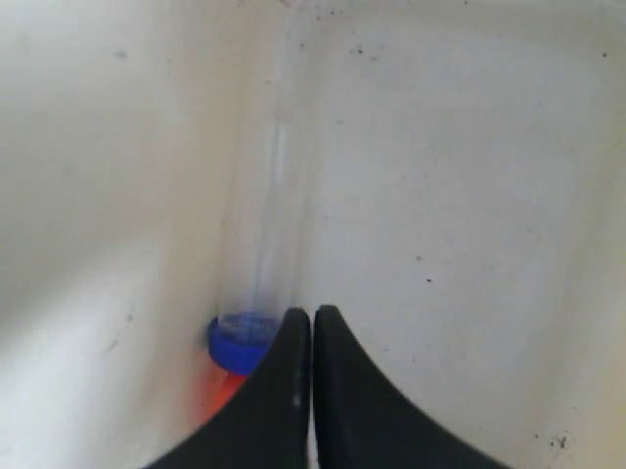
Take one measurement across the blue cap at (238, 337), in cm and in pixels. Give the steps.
True span ~ 2.5 cm
Edge pixels: (224, 368), (250, 313)
Apparent span = sqrt((250 - 224)**2 + (368 - 313)**2) = 61 px
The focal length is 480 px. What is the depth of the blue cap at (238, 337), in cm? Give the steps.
Distance from the camera = focal length * true span / apparent span = 480 * 2.5 / 61 = 19.7 cm
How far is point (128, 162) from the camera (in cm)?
14.4
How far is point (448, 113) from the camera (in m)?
0.180
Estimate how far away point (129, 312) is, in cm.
15.7
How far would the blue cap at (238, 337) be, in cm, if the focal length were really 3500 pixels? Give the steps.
Distance from the camera = focal length * true span / apparent span = 3500 * 2.5 / 61 = 143.4 cm
